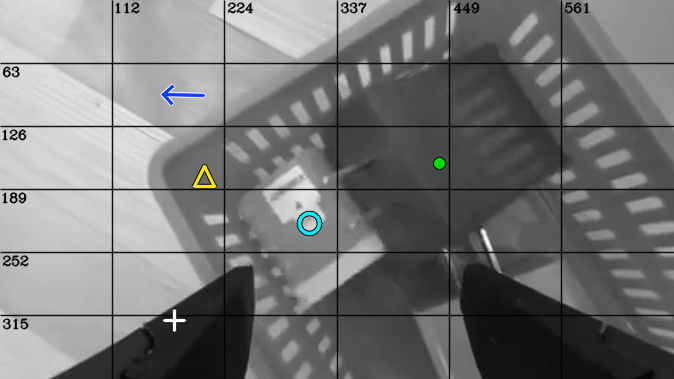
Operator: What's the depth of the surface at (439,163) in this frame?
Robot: About 13.1cm
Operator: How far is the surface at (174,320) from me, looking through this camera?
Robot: About 7.5cm
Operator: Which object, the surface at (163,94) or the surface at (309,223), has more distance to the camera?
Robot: The surface at (163,94)
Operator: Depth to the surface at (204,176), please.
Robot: About 13.1cm
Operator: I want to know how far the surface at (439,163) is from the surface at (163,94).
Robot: About 11.2cm
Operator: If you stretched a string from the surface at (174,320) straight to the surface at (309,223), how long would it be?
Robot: About 6.6cm
